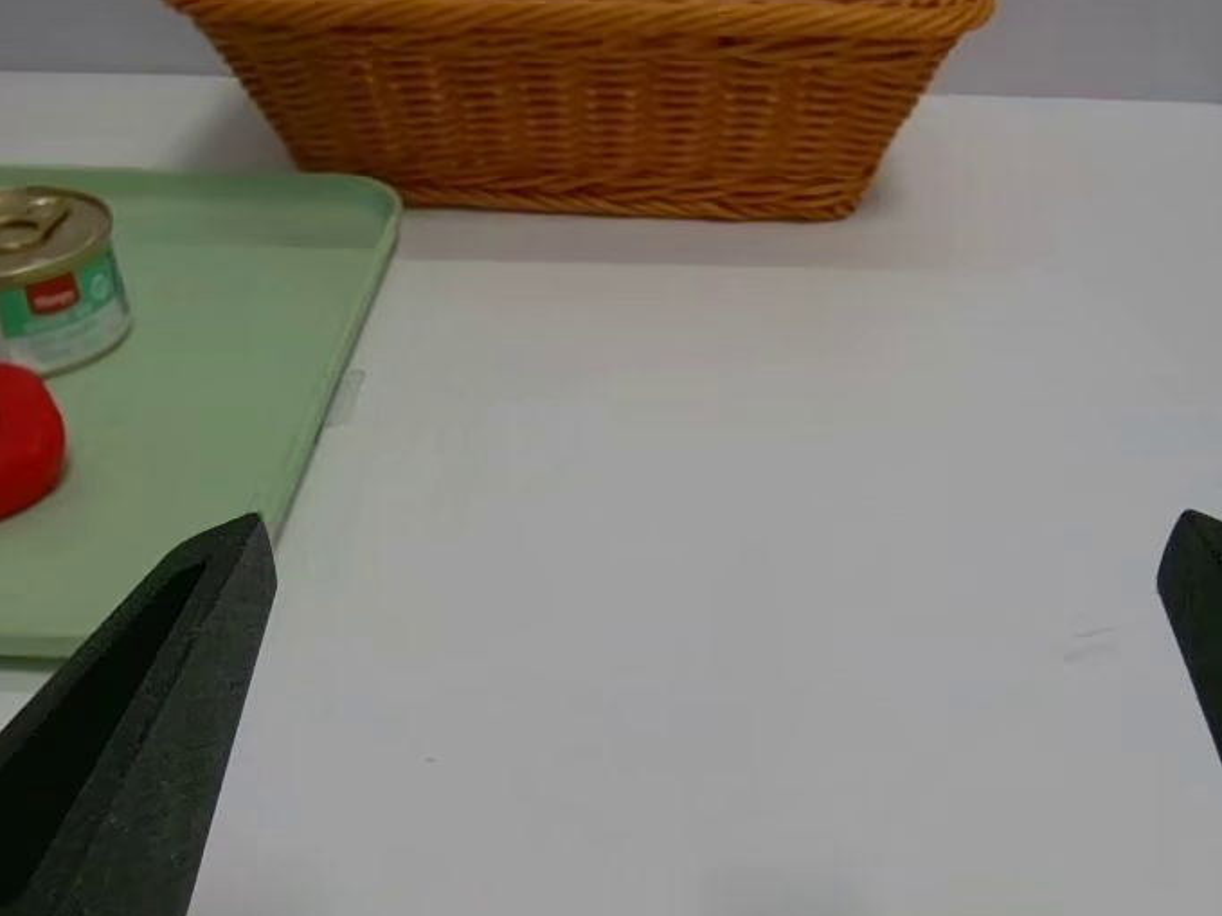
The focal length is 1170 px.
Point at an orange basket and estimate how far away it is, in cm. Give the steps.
Position in the image: (526, 78)
Endpoints: (243, 82), (927, 82)
Apparent size = 927 − 243 = 684 px
Physical size ≈ 24.4 cm
Depth = focal length × physical size ÷ apparent size = 1170 × 24.4 ÷ 684 = 41.7 cm
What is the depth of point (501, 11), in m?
0.383
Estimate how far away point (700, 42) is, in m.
0.393
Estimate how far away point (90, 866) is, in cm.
7.7
